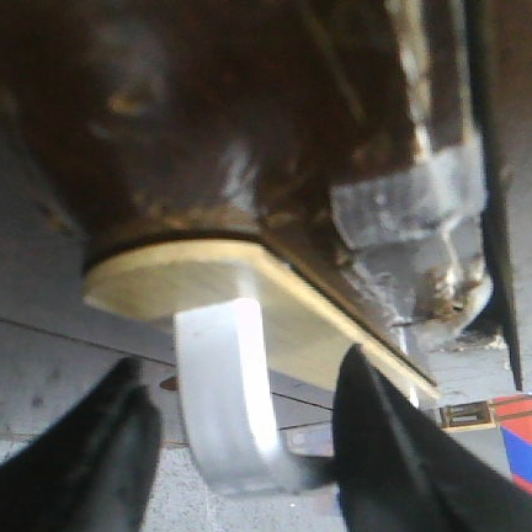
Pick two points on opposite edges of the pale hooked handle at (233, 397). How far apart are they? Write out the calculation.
Physical size ≈ 3.2 cm
Edge pixels: (194, 309), (276, 494)
Size in pixels = √((276 - 194)² + (494 - 309)²) = 202 px
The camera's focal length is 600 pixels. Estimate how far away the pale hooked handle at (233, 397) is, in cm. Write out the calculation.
Distance = focal length · physical size / size in pixels = 600 · 3.2 / 202 = 9.5 cm
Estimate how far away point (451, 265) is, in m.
0.10
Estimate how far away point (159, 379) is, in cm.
16.4
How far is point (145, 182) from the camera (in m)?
0.07
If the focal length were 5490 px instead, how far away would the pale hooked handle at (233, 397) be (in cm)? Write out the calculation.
Distance = focal length · physical size / size in pixels = 5490 · 3.2 / 202 = 87.0 cm
